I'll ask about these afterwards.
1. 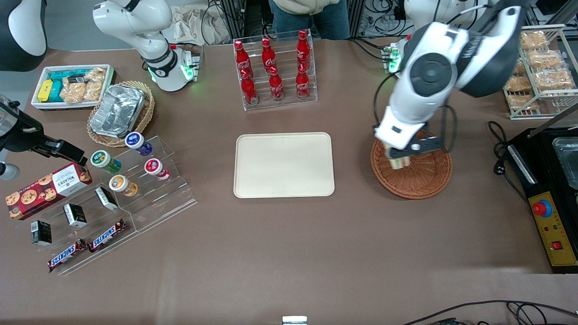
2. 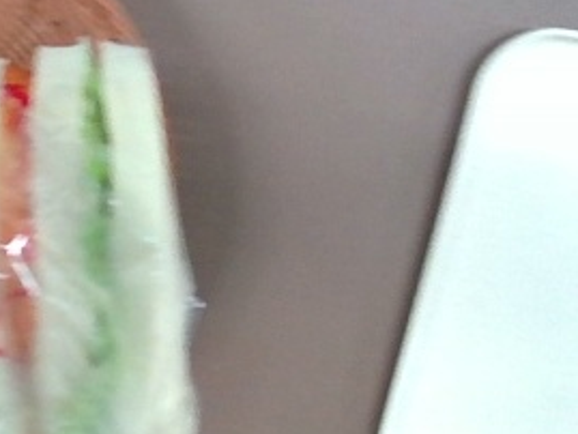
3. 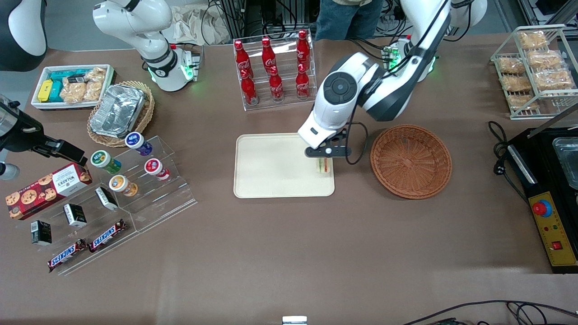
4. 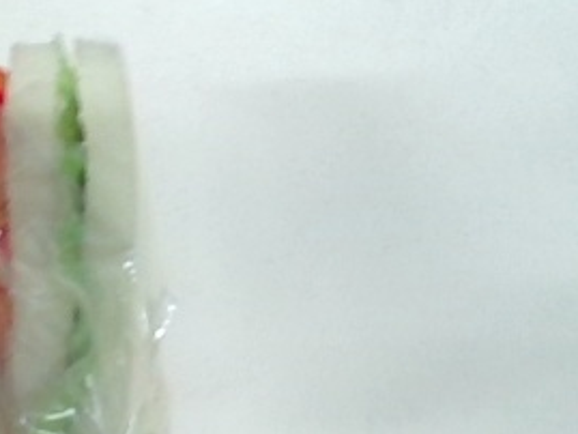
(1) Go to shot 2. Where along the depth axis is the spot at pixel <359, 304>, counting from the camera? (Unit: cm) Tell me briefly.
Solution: I'd say 47.9 cm.
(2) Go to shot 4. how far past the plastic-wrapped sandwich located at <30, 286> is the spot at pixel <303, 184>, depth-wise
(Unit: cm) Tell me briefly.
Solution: Close to 20.9 cm.
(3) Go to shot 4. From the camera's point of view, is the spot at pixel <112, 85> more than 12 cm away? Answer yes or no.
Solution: Yes.
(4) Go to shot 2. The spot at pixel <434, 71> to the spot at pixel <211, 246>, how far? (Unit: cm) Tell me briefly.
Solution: approx 14.8 cm
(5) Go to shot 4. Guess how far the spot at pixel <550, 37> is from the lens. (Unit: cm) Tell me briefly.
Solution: Approximately 35.9 cm.
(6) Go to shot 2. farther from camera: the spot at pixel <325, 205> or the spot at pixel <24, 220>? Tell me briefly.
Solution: The spot at pixel <325, 205>, it's more distant.
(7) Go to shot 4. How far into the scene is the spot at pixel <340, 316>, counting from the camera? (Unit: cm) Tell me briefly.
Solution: I'd estimate 37.1 cm.
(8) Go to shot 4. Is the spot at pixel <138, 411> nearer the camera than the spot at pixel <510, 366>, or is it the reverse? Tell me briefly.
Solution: The spot at pixel <138, 411>, I think.
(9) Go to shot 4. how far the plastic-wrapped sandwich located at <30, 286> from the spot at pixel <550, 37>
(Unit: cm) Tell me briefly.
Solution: My estimate is 27.6 cm.
